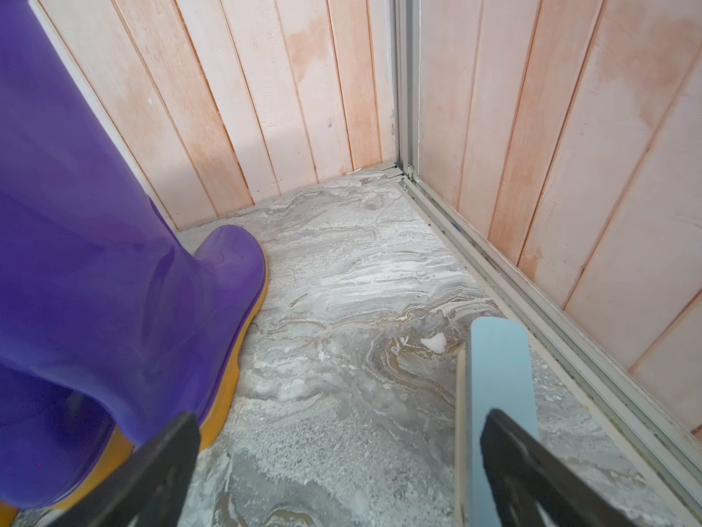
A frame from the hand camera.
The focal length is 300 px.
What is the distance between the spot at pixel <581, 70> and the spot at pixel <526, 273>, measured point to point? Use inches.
Approx. 7.6 inches.

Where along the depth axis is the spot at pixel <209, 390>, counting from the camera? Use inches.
Approx. 8.9 inches.

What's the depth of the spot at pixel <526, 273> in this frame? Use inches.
Approx. 13.8 inches.

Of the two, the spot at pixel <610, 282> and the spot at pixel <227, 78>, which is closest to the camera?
The spot at pixel <610, 282>.

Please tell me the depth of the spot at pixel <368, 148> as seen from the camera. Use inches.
Approx. 19.9 inches.

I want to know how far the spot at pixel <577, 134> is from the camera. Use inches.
Approx. 9.8 inches.

